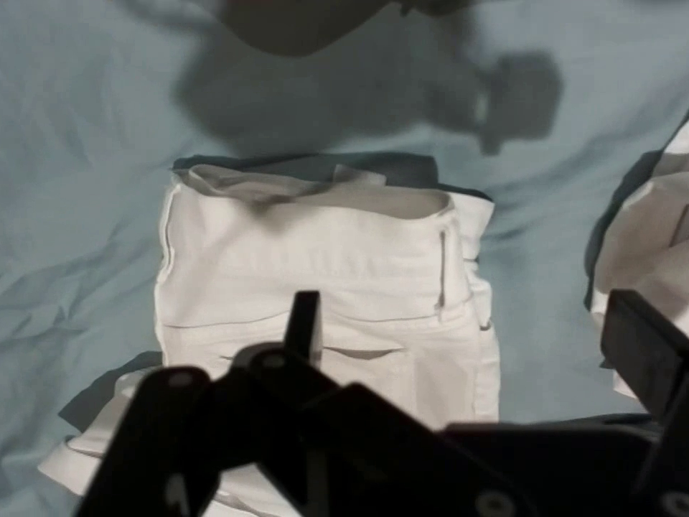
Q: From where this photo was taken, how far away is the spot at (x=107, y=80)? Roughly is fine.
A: 28 cm
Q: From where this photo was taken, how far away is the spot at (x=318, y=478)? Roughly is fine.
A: 10 cm
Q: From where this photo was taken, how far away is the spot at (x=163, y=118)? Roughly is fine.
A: 29 cm
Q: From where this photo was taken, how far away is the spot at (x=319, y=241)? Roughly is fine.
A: 26 cm
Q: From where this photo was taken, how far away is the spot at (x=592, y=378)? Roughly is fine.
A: 33 cm
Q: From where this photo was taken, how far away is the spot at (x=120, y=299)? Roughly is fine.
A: 35 cm
